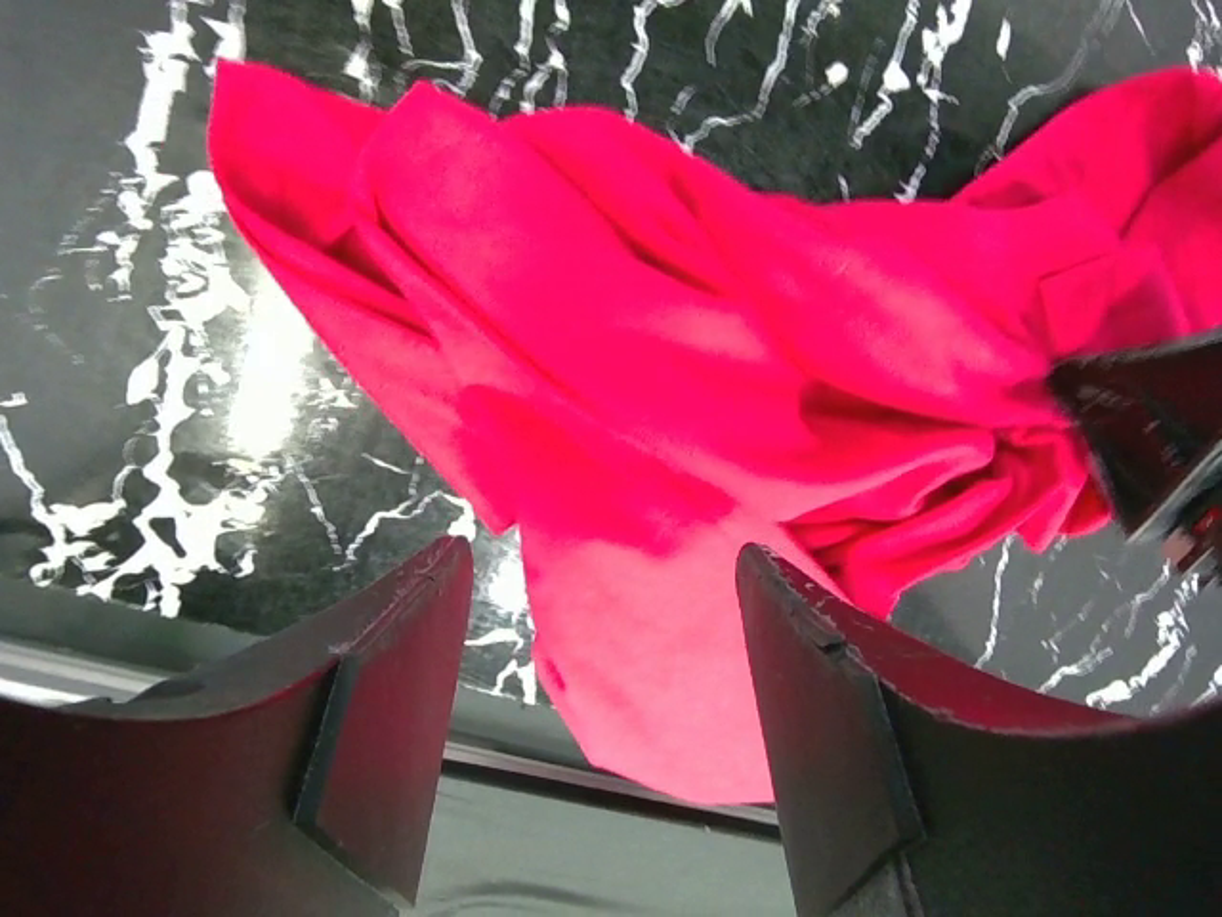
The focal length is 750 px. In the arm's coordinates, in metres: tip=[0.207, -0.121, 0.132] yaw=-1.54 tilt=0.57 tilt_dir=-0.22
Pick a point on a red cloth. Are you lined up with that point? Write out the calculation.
Red cloth: pixel (663, 363)
Spot straight below the gripper: (564, 445)
Error right in the image ≈ 0.030 m
Error up in the image ≈ 0.024 m
Image right, in the arm's axes = (cos(yaw), sin(yaw)) = (cos(-1.54), sin(-1.54)) = (0.031, -1.000)
Image up, in the arm's axes = (-sin(yaw), cos(yaw)) = (1.000, 0.031)
Move = error right × image right + error up × image up = 0.030 × (0.031, -1.000) + 0.024 × (1.000, 0.031) = (0.025, -0.029) m
Target = tip + move = (0.207, -0.121) + (0.025, -0.029) = (0.232, -0.150) m
Distance to move = √(0.025² + (-0.029)²) = 0.038 m
Lined up (within 0.02 m)? 0.038 ≥ 0.02, so no
